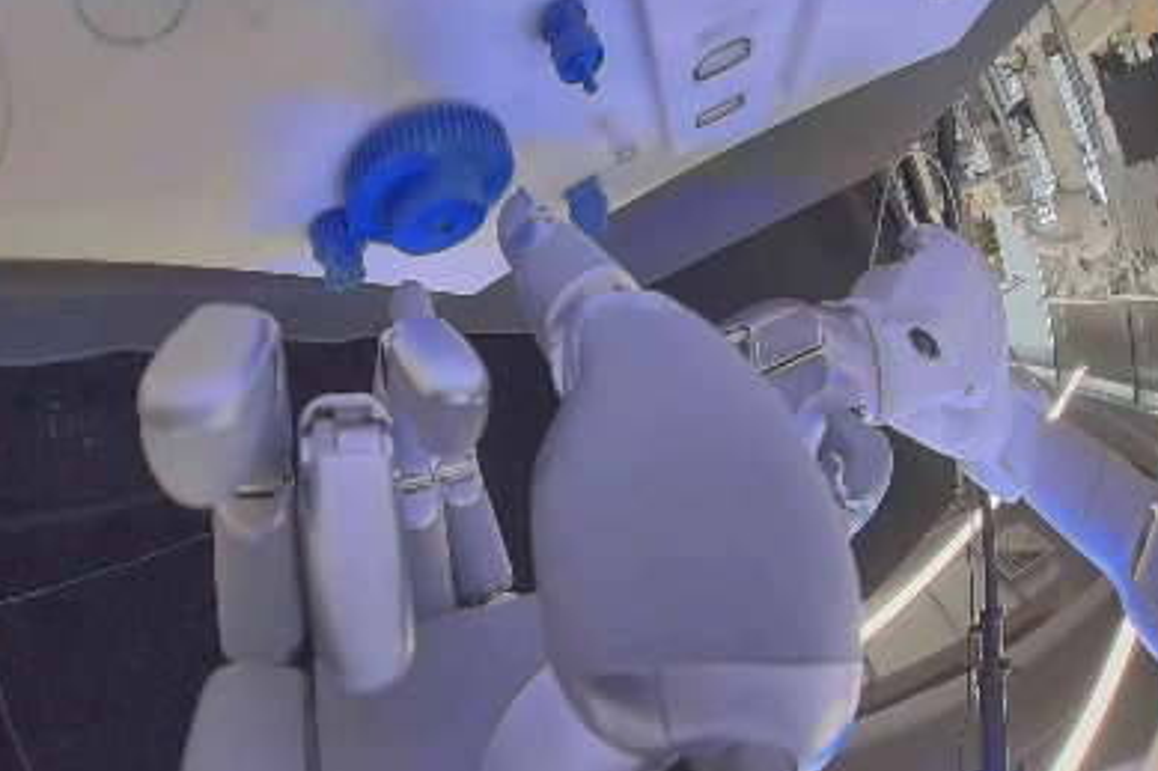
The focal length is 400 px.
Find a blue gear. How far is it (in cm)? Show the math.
Pixel: (424, 180)
Endpoints: (366, 239), (490, 115)
Apparent span = sqrt((490 - 366)**2 + (239 - 115)**2) = 175 px
Physical span ~ 5.5 cm
Distance = focal length * physical span / apparent span = 400 * 5.5 / 175 = 12.6 cm
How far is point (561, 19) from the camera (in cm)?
9.1
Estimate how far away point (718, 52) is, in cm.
11.6
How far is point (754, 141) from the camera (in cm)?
21.6
